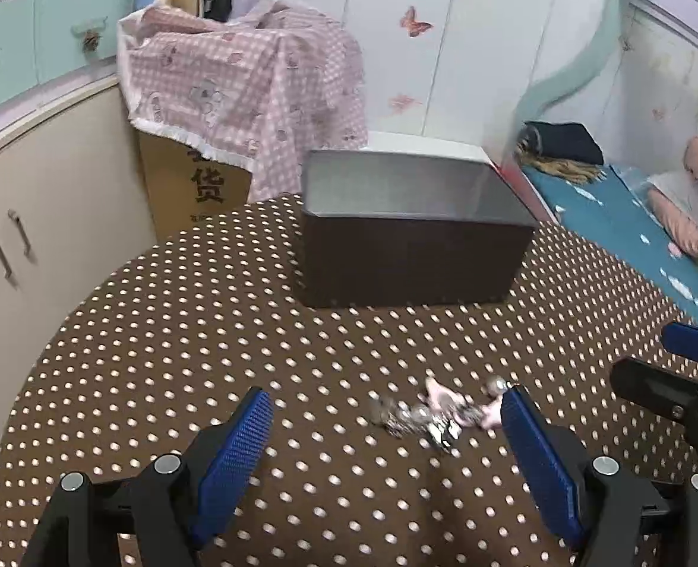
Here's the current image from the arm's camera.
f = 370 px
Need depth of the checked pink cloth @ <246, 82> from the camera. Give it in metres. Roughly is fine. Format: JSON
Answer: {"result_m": 0.69}
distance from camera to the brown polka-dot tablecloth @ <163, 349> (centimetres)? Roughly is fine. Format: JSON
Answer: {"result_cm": 20}
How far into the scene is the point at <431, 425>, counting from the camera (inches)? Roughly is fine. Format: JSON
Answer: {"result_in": 7}
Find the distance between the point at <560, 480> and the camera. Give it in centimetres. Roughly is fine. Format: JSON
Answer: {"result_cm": 6}
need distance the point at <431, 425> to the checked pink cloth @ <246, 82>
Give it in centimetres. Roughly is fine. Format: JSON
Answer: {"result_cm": 77}
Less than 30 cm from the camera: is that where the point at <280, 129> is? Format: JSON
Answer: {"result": false}
